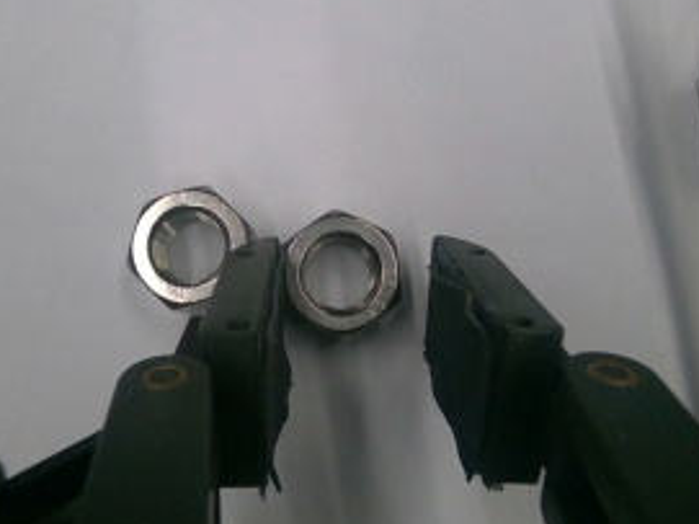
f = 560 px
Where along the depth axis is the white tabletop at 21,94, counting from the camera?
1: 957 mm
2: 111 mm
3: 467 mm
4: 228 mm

2

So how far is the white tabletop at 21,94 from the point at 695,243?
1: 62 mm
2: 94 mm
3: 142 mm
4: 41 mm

3

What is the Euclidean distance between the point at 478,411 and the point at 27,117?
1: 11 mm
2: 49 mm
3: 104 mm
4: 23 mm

3

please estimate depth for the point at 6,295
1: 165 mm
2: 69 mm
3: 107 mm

3

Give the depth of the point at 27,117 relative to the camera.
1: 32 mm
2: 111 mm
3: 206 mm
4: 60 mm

2

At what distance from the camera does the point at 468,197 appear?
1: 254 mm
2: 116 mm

2

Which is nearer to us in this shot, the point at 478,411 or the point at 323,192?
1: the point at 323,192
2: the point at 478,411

2

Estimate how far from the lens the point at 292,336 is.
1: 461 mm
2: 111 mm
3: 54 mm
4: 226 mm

2

